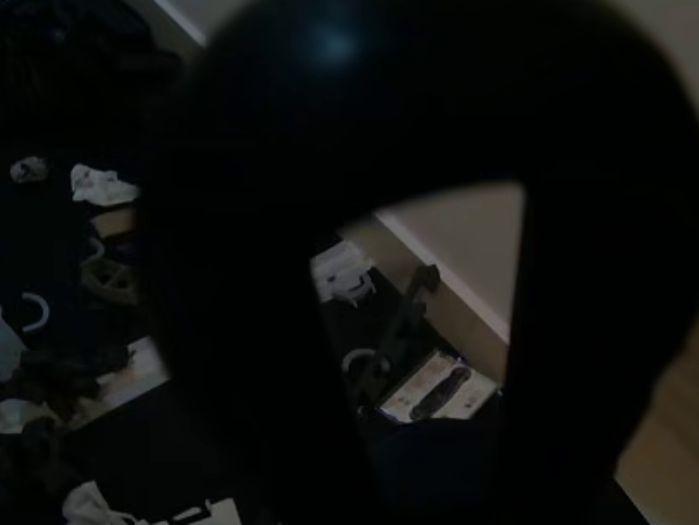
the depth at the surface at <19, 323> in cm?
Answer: about 68.4 cm
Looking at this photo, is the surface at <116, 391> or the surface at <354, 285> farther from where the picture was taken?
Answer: the surface at <354, 285>
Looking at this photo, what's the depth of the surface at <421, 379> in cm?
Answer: about 70.8 cm
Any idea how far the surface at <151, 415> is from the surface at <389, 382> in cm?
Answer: about 23.2 cm
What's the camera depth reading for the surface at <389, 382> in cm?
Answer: about 70.2 cm
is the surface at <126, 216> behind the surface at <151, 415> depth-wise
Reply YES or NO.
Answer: YES
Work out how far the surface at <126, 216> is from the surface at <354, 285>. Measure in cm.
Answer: about 26.7 cm
